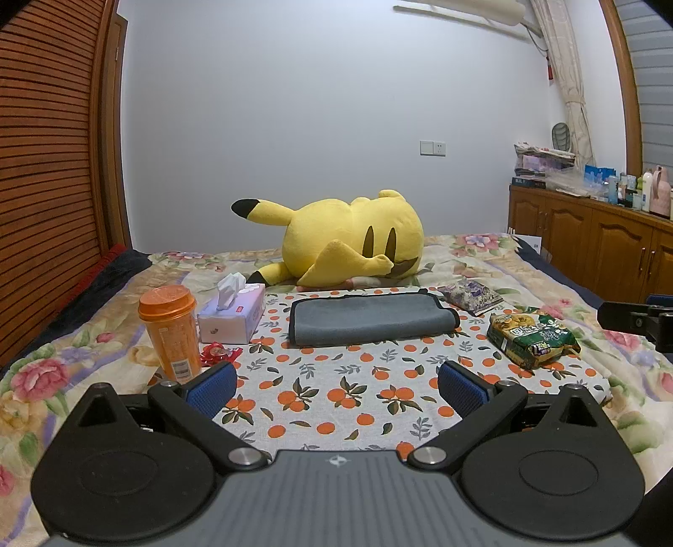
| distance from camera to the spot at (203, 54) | 1.39 meters |
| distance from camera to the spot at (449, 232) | 1.96 meters |
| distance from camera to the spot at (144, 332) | 0.56 meters |
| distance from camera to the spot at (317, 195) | 1.81 meters |
